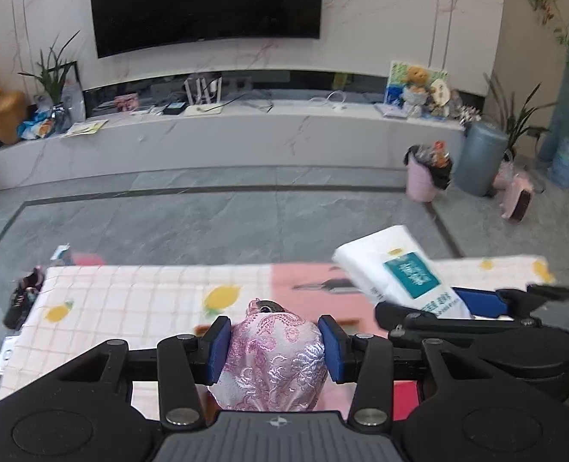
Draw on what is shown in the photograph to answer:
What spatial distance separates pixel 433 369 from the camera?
0.074 metres

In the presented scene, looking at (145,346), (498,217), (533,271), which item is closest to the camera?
(145,346)

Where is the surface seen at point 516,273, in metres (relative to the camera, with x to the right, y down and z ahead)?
(0.536, 0.090, 0.597)

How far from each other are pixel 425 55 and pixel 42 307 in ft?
6.785

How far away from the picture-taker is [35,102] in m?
1.529

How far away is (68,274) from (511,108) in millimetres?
2434

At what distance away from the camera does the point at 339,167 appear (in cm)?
174.4

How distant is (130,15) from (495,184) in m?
2.263

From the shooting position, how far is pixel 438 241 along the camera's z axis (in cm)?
130.9

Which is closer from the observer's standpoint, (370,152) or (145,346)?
(145,346)

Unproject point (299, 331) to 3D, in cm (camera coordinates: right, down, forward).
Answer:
(0.6, 4.1, 12.6)

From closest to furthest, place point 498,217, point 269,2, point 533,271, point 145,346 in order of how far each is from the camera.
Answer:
point 145,346, point 533,271, point 269,2, point 498,217

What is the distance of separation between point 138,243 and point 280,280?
913mm

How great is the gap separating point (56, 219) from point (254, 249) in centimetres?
111.0

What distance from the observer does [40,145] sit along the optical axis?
4.911ft

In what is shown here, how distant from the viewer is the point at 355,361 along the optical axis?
3.86 inches

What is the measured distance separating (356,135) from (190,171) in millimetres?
917

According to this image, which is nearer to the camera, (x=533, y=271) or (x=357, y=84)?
(x=533, y=271)

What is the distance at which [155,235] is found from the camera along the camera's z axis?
1295 millimetres

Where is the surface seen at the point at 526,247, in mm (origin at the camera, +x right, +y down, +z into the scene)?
(1239, 69, 1297)

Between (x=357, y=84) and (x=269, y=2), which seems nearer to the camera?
(x=269, y=2)

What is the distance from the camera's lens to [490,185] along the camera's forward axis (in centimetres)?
159.2

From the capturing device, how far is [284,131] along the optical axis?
1.604m
